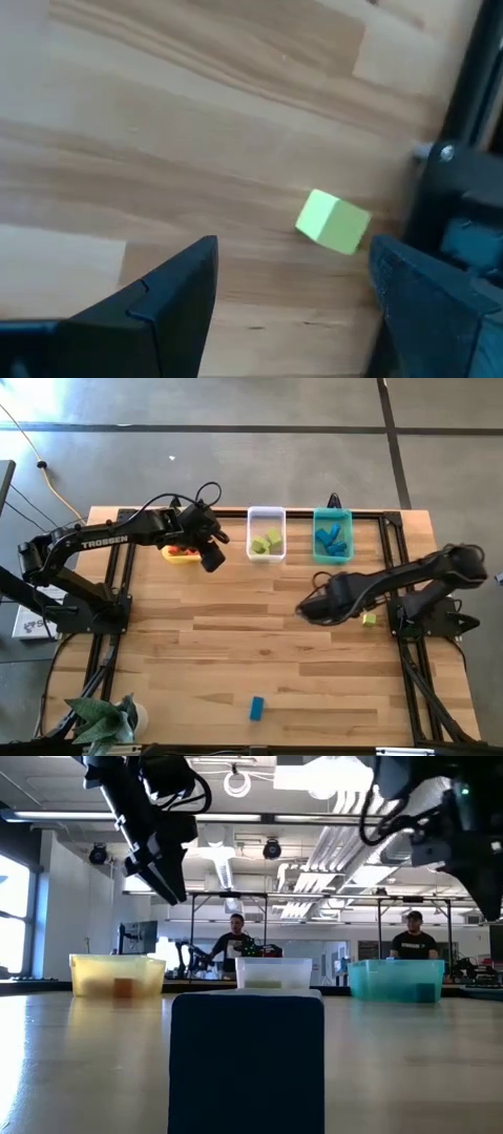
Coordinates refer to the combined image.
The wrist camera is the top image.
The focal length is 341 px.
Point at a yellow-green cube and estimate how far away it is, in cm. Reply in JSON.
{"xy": [333, 222], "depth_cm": 20.7}
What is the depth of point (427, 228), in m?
0.243
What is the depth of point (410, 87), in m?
0.245
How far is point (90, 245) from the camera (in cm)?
19.0
